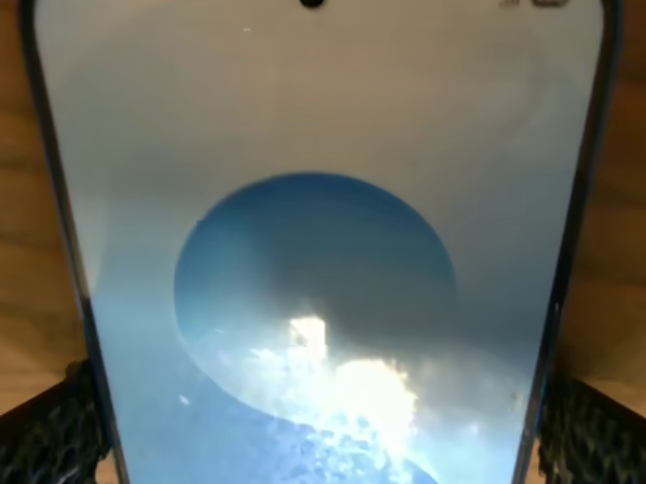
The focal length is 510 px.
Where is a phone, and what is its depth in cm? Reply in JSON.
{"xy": [319, 108], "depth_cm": 6.8}
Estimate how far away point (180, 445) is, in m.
0.089
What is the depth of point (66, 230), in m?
0.076
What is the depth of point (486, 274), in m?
0.078
